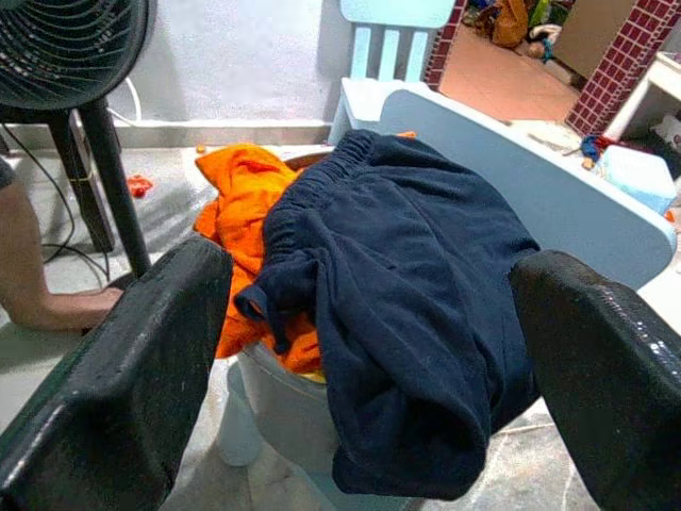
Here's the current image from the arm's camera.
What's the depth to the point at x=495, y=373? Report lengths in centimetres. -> ~32.0 cm
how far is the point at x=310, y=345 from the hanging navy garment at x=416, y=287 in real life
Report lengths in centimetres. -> ~8.5 cm
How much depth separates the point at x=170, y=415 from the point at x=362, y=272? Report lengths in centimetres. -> ~22.5 cm
